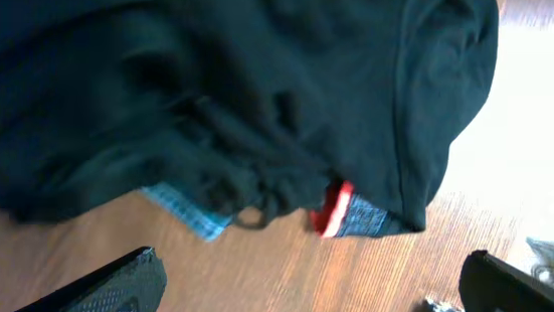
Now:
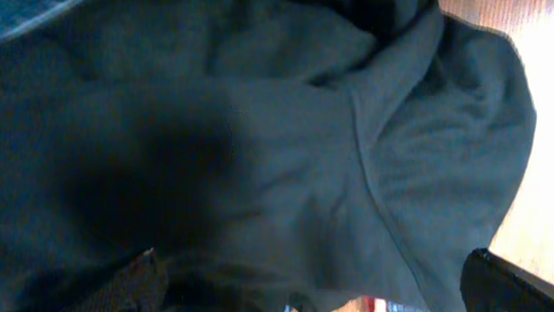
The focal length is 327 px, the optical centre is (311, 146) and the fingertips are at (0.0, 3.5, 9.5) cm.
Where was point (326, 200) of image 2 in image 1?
[358, 71]
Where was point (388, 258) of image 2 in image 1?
[384, 149]
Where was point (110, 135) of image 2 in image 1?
out of view
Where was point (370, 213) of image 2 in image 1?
[386, 100]
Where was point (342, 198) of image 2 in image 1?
[371, 75]
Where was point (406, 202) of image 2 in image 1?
[417, 98]
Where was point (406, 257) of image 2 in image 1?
[400, 152]
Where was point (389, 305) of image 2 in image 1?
[349, 213]
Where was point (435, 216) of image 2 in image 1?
[433, 120]
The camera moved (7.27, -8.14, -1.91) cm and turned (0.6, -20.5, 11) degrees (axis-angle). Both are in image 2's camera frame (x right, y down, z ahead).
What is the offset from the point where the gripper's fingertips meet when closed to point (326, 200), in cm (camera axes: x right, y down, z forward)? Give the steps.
Match in image 1: (358, 71)
Lens distortion: small
Without the rotation = (358, 71) rotated by (-0.6, 20.5, -11) degrees = (471, 45)
Shift in y = 45 − 200 = -155 px
Pixels from centre = 45 − 146 = -101 px
Depth = (focal length × move down − pixels from centre × move ahead) ÷ shift = (327 × (-8.14) − (-101) × (-1.91)) ÷ (-155) = (-2661.78 − 192.91) ÷ (-155) = -2854.69 ÷ (-155) = 18.4 cm
Right of the camera = (x − centre x) × depth ÷ focal length = (326 − 311) × 18.4 ÷ 327 = 0.8 cm
Down from the camera = (y − centre y) × depth ÷ focal length = (200 − 146) × 18.4 ÷ 327 = 3.0 cm
Offset = (right, down, depth) − fingertips = (0.8, 3.0, 18.4) − (0.0, 3.5, 9.5) = (0.8, -0.5, 8.9) cm
If I closed now, would that point be between the fingertips? no
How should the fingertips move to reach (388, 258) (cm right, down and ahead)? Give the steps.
Match in image 1: (384, 149)
Lens distortion: small
Without the rotation = (384, 149) rotated by (-0.6, 20.5, -11) degrees = (523, 124)
Shift in x = 523 − 388 = 135 px
Pixels from centre = 523 − 311 = 212 px
Depth = (focal length × move right − pixels from centre × move ahead) ÷ shift = (327 × 7.27 − 212 × (-1.91)) ÷ 135 = (2377.29 − (-404.92)) ÷ 135 = 2782.21 ÷ 135 = 20.6 cm
Right of the camera = (x − centre x) × depth ÷ focal length = (388 − 311) × 20.6 ÷ 327 = 4.9 cm
Down from the camera = (y − centre y) × depth ÷ focal length = (258 − 146) × 20.6 ÷ 327 = 7.1 cm
Offset = (right, down, depth) − fingertips = (4.9, 7.1, 20.6) − (0.0, 3.5, 9.5) = (4.9, 3.6, 11.1) cm
If I closed now, would that point be between the fingertips? no
